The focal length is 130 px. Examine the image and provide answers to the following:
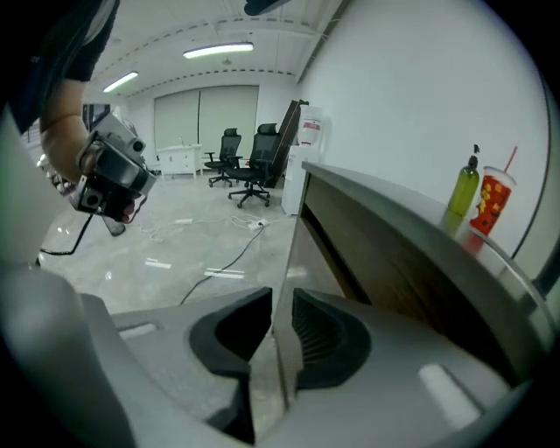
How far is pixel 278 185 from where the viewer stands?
2.741 m

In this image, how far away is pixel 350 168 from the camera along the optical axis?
0.861 metres

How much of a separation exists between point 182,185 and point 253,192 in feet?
5.716

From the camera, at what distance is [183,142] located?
2.937m

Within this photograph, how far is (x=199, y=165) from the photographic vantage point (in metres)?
2.995

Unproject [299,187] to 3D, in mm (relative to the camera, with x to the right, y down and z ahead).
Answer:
(182, -434, 1510)

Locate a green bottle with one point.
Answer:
(464, 192)

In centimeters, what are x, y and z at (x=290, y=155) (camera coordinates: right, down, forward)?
(7.0, -82.9, 146.8)

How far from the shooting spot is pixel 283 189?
2.594 metres

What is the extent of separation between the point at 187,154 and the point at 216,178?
143.2 centimetres

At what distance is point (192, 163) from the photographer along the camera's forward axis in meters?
2.794

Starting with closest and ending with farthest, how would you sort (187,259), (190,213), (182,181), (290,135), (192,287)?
(192,287) < (187,259) < (190,213) < (290,135) < (182,181)

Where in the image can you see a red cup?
[493,203]

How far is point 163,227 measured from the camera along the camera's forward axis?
3.754ft

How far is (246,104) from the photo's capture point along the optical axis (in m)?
2.706

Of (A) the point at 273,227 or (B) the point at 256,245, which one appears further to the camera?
(A) the point at 273,227

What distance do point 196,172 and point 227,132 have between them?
1631 mm

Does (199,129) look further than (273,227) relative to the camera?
Yes

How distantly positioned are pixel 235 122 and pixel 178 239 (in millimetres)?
3501
